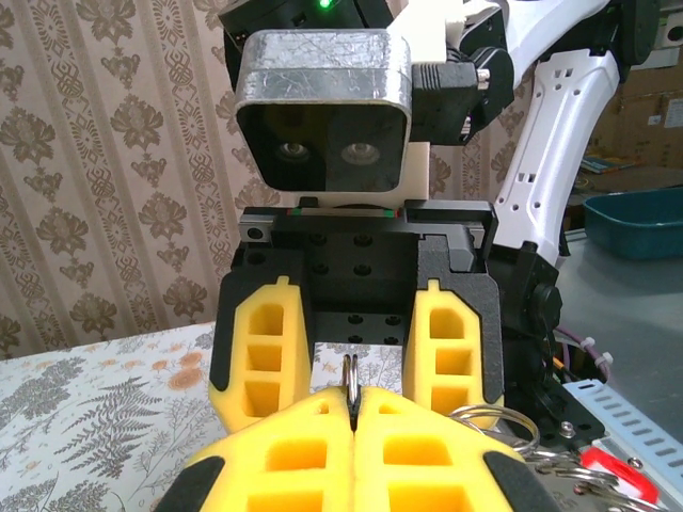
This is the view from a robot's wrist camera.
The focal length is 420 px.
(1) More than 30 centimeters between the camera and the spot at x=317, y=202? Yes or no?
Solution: No
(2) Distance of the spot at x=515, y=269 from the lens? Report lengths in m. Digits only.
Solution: 0.356
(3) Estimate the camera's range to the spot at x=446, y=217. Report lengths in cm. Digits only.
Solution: 15.5
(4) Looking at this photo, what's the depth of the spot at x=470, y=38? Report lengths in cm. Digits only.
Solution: 22.8
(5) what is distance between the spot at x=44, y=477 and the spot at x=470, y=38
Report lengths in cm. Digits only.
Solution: 49.9
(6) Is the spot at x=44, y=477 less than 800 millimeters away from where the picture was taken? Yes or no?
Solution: Yes
